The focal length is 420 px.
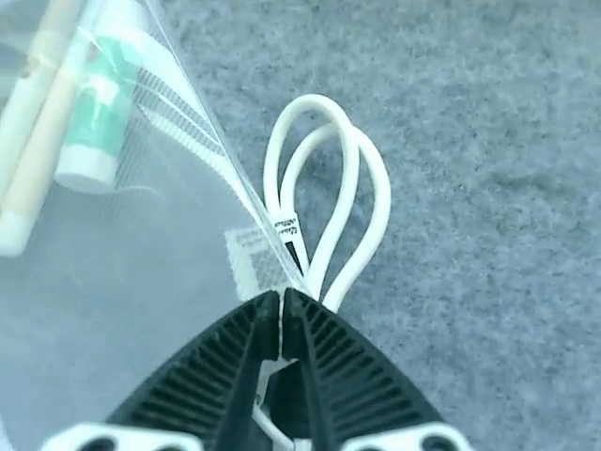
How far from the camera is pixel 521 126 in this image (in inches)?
6.31

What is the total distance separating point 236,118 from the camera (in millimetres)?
159

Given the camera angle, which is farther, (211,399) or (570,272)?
(570,272)

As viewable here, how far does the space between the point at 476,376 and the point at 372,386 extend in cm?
6.9

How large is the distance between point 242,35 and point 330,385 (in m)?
0.138

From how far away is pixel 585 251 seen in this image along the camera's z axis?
0.491ft

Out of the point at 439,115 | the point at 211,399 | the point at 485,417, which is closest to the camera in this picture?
the point at 211,399

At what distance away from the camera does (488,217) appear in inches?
6.00

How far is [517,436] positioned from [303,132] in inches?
5.03

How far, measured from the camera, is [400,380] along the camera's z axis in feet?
0.297

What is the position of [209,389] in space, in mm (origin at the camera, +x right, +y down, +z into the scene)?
(-21, 33, 87)

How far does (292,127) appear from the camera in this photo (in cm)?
16.4

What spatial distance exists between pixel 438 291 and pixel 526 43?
0.347 ft

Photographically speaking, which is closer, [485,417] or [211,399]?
[211,399]

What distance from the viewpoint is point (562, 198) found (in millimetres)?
154

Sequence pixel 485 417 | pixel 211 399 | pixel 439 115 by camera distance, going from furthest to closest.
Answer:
1. pixel 439 115
2. pixel 485 417
3. pixel 211 399

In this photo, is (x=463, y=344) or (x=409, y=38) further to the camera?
(x=409, y=38)

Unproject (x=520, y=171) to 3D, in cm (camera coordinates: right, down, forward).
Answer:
(7.7, -2.0, 15.6)

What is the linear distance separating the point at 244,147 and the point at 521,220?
0.103 m

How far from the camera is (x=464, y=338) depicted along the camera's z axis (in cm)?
14.4

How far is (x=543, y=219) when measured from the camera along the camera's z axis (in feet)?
0.500

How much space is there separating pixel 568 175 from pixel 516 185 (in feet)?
0.065

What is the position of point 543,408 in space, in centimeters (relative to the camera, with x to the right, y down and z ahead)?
(7.6, 5.9, 13.8)
